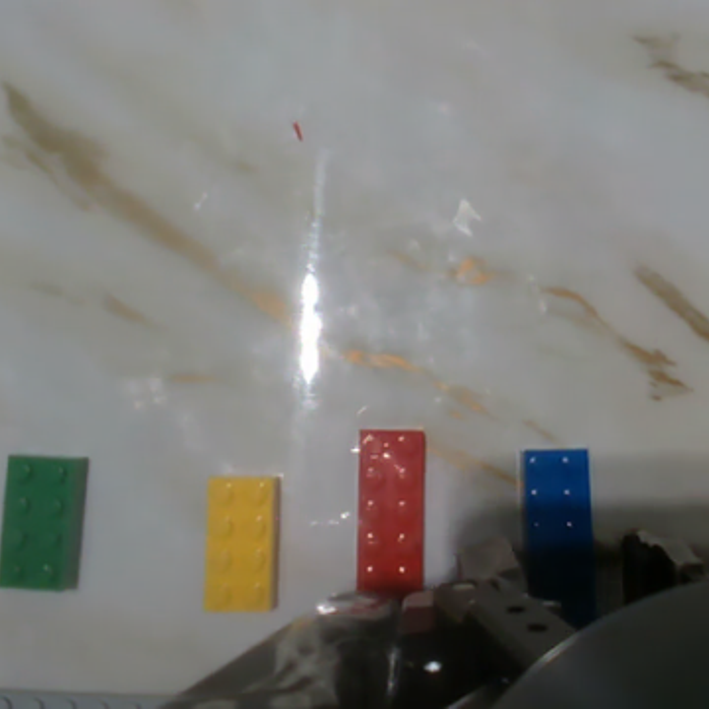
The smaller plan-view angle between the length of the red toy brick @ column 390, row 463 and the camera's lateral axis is 90°.
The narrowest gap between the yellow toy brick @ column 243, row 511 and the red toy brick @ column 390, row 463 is 2.0 cm.
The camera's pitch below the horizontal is 84°.
